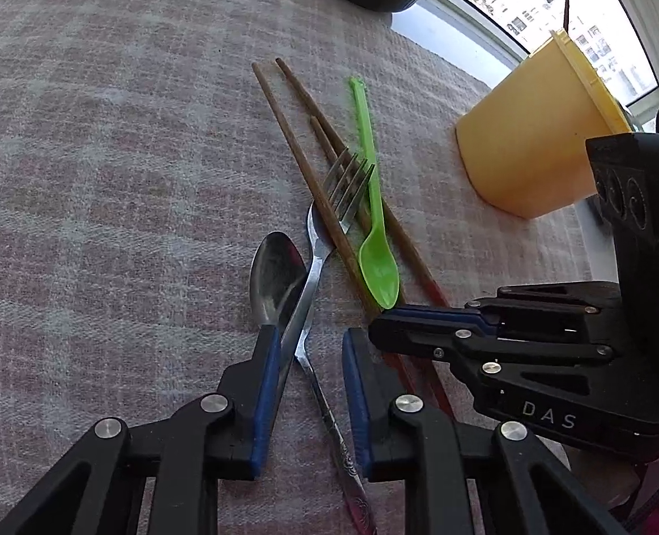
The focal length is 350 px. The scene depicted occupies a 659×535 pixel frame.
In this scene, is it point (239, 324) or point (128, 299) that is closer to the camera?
point (128, 299)

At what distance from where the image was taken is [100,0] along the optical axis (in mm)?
145

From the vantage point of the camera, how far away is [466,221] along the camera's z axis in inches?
9.88

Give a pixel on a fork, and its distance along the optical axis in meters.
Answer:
(340, 186), 0.193 meters

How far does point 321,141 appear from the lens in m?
0.199

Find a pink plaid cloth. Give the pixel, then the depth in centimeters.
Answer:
[52,146], 11.8 centimeters

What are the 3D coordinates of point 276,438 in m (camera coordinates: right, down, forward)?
(-0.022, 0.075, 0.139)

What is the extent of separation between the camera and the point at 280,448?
13.8 centimetres

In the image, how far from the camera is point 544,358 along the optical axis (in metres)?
0.106

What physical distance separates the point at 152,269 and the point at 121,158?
0.057m

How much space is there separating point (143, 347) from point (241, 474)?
80mm

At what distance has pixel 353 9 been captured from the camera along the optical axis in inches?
11.26

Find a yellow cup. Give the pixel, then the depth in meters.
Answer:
(534, 134), 0.209 meters

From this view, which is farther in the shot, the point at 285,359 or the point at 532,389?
the point at 285,359

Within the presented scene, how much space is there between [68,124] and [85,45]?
0.063 meters

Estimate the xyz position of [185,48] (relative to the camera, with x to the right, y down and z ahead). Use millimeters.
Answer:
(-87, -134, 170)

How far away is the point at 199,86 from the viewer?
168 mm

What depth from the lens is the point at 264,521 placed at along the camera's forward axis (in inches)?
4.85

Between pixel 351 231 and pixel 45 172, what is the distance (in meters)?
0.160

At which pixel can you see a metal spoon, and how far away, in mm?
(276,277), 156 mm
